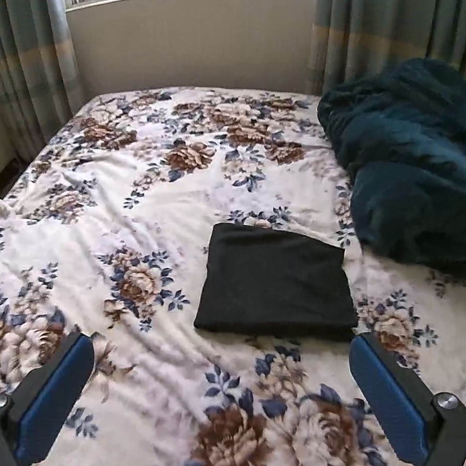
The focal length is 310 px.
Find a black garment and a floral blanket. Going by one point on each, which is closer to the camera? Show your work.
Black garment: pixel (269, 282), depth ≈ 61.9 cm
Floral blanket: pixel (238, 447), depth ≈ 43.4 cm
Compare the depths: 43.4 < 61.9
Answer: floral blanket
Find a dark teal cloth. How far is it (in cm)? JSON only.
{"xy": [465, 185], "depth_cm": 52.4}
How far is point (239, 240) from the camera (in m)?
0.697
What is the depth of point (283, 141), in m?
0.975
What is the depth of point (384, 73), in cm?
79.7
